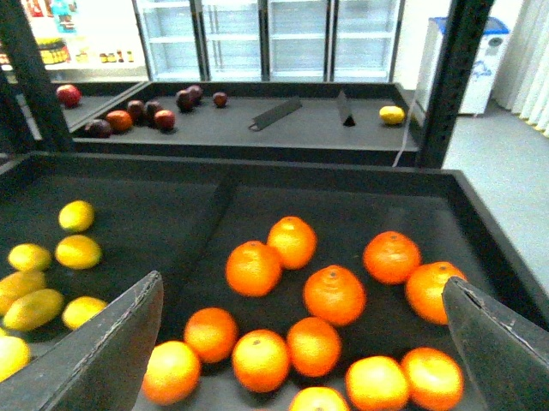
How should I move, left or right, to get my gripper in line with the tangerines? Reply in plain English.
Right, no doubt.

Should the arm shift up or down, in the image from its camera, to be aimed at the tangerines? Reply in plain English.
Down, toward the tangerines.

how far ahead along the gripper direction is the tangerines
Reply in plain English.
I'd say 311 mm.

